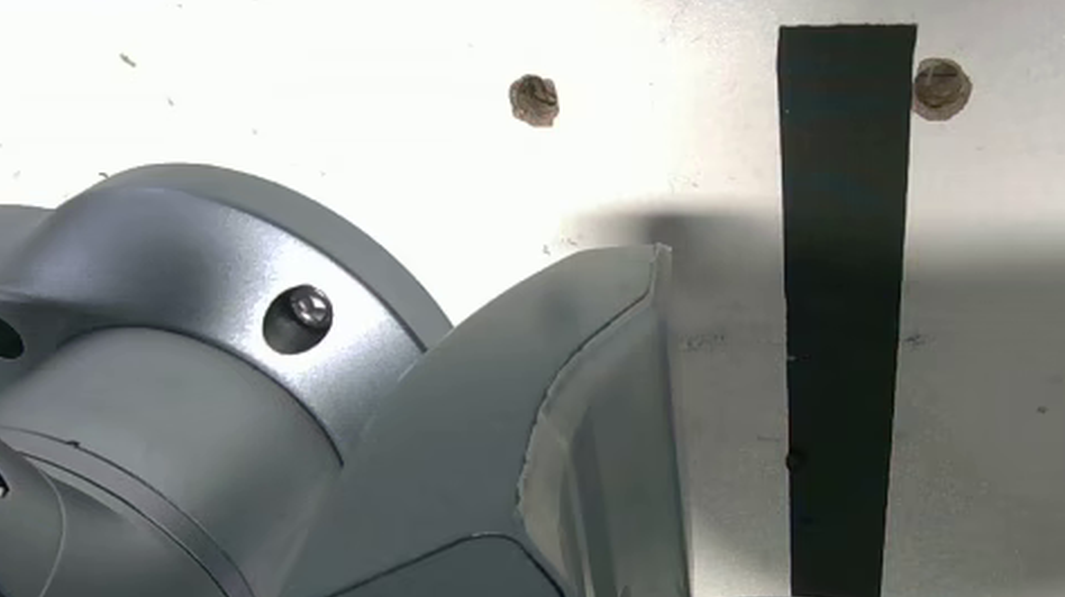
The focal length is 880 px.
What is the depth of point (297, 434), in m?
0.166
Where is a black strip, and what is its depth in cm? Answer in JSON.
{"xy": [843, 77], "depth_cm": 13.3}
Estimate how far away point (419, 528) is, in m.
0.077
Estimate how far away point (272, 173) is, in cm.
16.6
